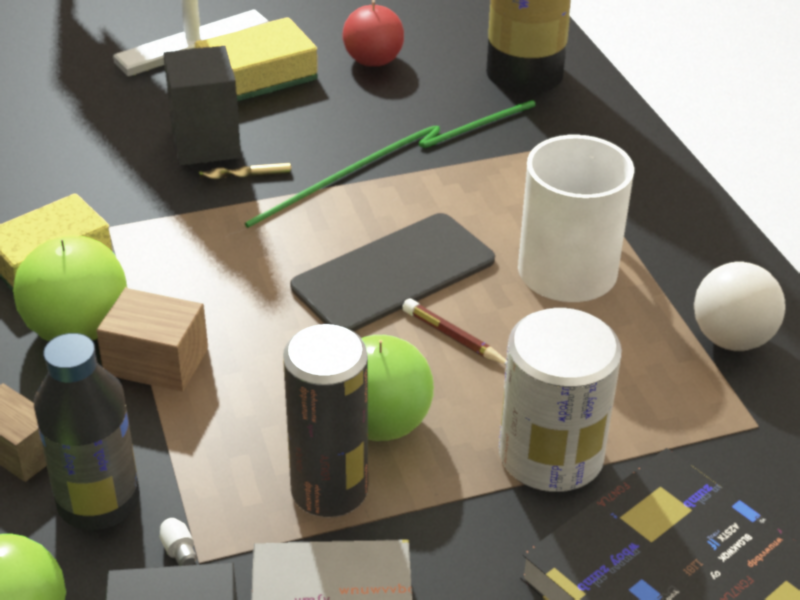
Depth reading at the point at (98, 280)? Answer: The camera sees the point at (98, 280) at a depth of 1017 millimeters.
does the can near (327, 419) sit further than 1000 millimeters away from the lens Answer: No
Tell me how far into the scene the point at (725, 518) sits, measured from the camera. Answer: The image puts the point at (725, 518) at a depth of 908 millimeters.
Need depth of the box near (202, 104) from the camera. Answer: The depth of the box near (202, 104) is 1200 millimeters.
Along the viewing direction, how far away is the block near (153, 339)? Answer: The distance between the lens and the block near (153, 339) is 995 millimeters.
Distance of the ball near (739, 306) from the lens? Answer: From the viewpoint of this photo, the ball near (739, 306) is 1018 millimeters away.
